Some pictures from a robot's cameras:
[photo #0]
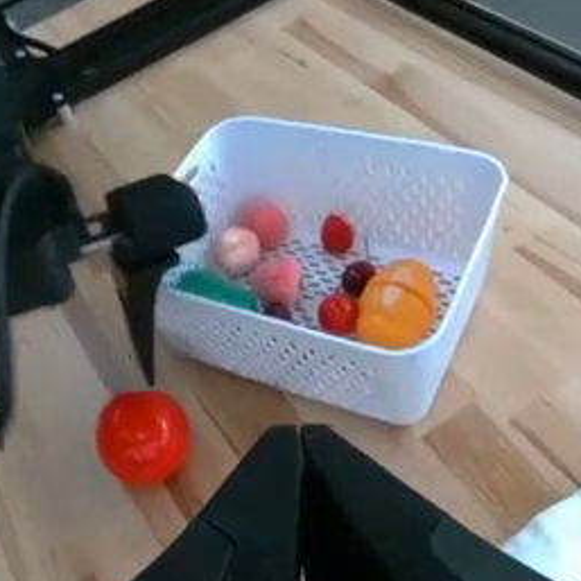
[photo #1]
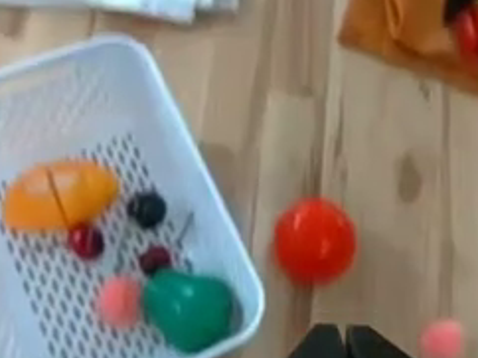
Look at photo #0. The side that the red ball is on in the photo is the left.
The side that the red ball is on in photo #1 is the right.
